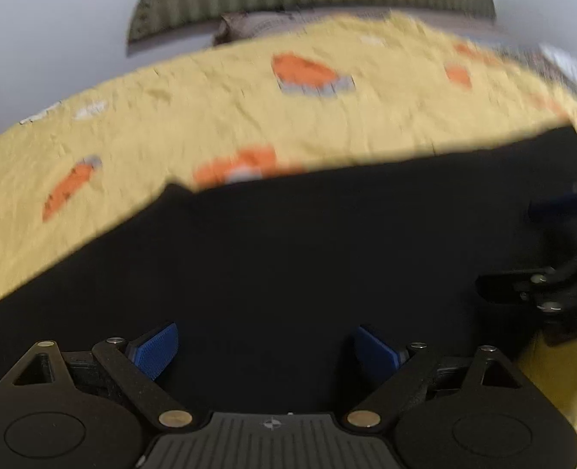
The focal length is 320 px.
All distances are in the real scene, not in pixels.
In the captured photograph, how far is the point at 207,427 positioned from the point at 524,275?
0.16 meters

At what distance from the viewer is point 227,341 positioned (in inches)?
6.31

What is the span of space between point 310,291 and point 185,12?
1.27 m

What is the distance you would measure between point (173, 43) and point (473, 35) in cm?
116.4

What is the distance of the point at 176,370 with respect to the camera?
0.15 metres

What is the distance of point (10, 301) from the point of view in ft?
0.59

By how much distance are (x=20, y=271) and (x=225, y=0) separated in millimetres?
1245

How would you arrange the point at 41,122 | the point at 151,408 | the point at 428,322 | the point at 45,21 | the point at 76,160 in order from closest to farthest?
1. the point at 151,408
2. the point at 428,322
3. the point at 76,160
4. the point at 41,122
5. the point at 45,21

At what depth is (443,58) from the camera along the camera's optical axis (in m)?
0.49

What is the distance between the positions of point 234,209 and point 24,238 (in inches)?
8.40

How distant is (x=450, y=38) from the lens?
0.66 meters

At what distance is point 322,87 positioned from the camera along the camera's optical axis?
1.254ft

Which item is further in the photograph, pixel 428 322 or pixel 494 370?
pixel 428 322

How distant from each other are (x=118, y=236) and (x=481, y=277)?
246 millimetres

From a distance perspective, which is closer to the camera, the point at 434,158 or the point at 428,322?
the point at 428,322

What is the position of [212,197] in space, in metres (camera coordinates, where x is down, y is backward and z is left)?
(-0.027, -0.225, 0.054)

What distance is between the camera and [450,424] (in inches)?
2.13

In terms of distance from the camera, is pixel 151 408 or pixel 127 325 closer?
pixel 151 408

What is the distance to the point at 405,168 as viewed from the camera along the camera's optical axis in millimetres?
235

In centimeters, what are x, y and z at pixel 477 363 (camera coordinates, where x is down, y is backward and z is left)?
(3.7, -7.7, -5.6)

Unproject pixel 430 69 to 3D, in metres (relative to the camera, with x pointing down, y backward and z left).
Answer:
(-0.272, -0.441, -0.235)

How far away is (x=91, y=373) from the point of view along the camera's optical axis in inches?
2.98

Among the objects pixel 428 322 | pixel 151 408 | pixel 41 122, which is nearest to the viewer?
pixel 151 408
